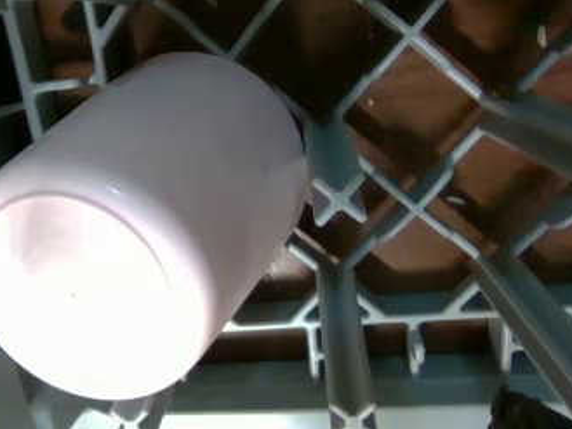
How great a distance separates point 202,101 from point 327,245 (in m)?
0.093

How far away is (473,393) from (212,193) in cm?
14.0

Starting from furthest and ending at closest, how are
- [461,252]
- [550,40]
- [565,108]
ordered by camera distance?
[461,252], [550,40], [565,108]

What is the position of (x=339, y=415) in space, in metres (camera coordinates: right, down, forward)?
(0.012, 0.046, 0.130)

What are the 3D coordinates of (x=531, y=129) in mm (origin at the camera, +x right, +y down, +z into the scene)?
(59, -21, 150)

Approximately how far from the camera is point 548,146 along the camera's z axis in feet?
0.458

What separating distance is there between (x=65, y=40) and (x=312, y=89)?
0.291 feet

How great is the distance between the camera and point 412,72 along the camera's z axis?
19.6cm

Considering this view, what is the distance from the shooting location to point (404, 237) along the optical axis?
0.702 feet

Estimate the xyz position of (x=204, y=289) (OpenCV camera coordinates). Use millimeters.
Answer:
(-15, 14, 104)

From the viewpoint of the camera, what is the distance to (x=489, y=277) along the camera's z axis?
18.9 cm

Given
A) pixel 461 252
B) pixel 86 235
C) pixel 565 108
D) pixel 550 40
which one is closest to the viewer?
pixel 86 235

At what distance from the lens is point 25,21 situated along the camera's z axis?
0.180 m

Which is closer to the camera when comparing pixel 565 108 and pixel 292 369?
pixel 565 108

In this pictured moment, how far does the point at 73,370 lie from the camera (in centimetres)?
11.4

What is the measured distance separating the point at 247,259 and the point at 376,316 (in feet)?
0.324

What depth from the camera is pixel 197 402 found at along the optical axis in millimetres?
211

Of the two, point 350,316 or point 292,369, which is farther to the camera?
point 292,369

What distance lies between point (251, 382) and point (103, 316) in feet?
0.404

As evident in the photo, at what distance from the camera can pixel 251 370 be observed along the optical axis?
0.225m

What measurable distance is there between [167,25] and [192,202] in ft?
0.350

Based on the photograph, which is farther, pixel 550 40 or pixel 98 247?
pixel 550 40

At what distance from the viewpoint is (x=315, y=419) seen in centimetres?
20.4
